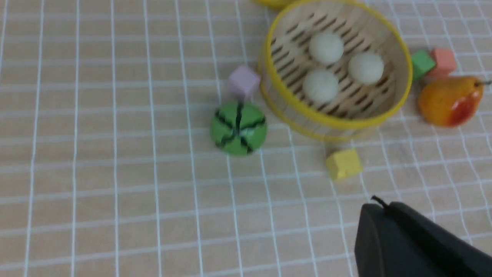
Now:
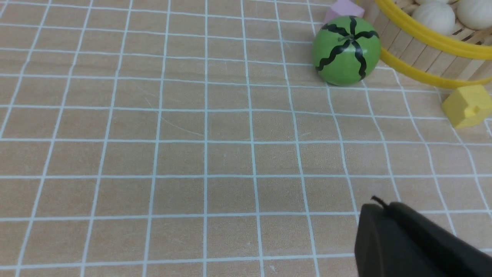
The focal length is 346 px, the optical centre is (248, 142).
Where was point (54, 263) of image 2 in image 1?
out of view
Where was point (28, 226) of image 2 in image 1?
out of view
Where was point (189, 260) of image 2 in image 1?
out of view
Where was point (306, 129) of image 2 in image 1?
[205, 199]
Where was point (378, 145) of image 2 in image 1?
[265, 207]
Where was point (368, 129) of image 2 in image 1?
[258, 192]
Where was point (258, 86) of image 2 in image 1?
[164, 161]
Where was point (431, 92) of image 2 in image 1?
[318, 148]
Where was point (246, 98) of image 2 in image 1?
[152, 174]
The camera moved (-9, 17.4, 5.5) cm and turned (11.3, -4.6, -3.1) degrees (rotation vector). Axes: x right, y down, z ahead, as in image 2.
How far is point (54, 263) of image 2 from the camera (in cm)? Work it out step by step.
In image 1: out of view, so can't triangulate
Estimated depth ≈ 28.0 cm
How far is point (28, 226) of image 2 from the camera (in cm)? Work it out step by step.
In image 1: out of view, so can't triangulate
Estimated depth ≈ 29.3 cm
